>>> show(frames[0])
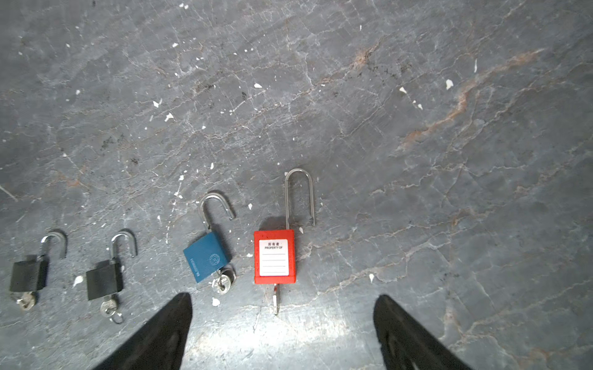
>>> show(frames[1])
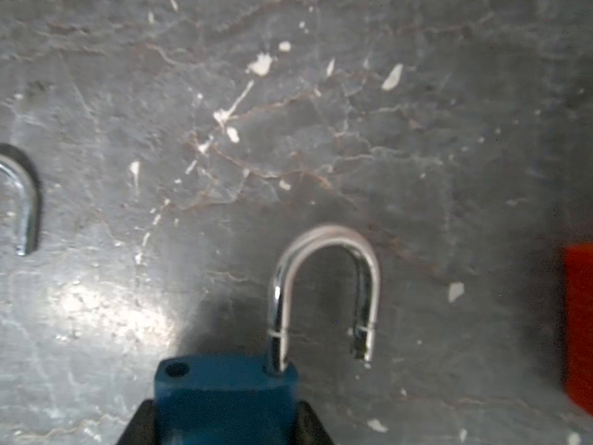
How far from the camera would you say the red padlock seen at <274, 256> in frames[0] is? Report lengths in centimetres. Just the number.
19.5

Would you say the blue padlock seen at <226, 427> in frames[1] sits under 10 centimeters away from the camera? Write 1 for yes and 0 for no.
1

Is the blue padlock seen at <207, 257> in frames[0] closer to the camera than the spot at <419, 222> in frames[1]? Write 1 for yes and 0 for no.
0

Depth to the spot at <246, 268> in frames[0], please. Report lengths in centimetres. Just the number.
21.5

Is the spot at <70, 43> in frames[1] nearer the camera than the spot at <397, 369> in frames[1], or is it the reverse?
spot at <70, 43> in frames[1]

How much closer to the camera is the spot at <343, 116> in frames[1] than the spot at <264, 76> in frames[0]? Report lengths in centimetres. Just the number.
14.3

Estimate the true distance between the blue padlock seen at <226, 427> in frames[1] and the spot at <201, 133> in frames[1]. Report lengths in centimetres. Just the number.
7.6

